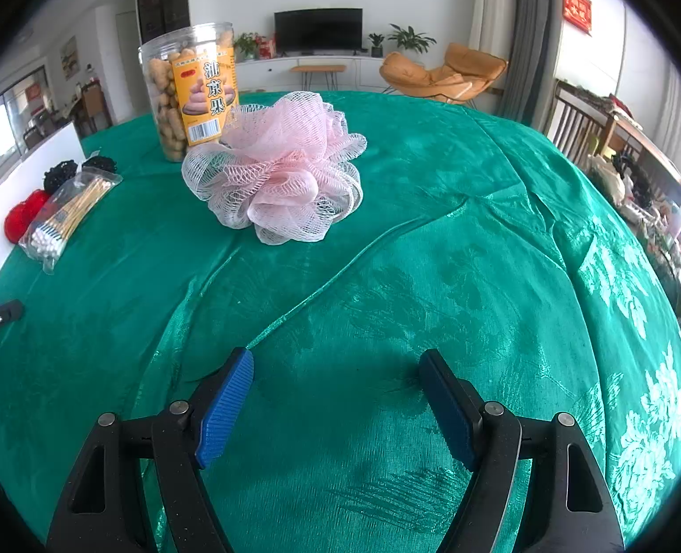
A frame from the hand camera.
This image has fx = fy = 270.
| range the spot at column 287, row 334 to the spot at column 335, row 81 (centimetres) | 270.0 |
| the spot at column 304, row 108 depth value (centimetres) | 12.3 |
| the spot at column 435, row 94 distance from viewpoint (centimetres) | 125.9 |
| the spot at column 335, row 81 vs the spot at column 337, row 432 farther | spot at column 335, row 81 |
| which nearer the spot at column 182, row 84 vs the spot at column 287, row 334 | spot at column 287, row 334 |
